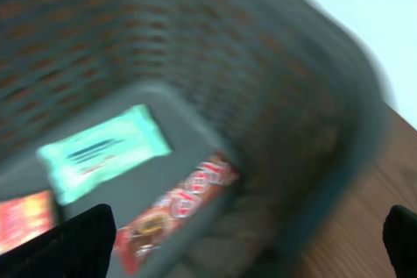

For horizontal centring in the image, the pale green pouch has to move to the right.
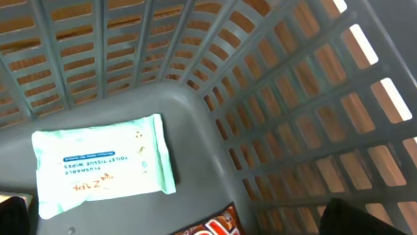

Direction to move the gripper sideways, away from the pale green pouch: right.
